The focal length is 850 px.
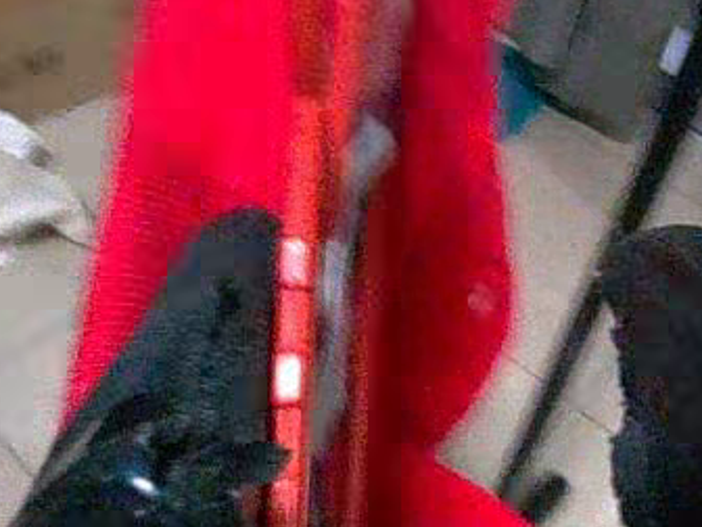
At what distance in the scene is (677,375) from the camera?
78 millimetres

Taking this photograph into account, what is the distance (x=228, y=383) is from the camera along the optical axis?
71mm

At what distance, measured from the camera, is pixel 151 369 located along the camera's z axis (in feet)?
0.234

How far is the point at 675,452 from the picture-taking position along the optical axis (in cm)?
7.5

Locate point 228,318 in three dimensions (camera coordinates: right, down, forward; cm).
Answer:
(-1.1, 0.5, 7.6)

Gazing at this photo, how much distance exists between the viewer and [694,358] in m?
0.076

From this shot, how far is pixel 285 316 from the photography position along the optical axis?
0.085m

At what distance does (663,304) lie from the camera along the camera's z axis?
85mm

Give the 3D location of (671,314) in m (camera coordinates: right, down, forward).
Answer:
(0.032, 0.005, 0.082)

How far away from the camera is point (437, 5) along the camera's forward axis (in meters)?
0.158

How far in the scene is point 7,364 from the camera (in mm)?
1044

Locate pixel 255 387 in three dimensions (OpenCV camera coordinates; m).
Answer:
(-0.008, 0.011, 0.073)
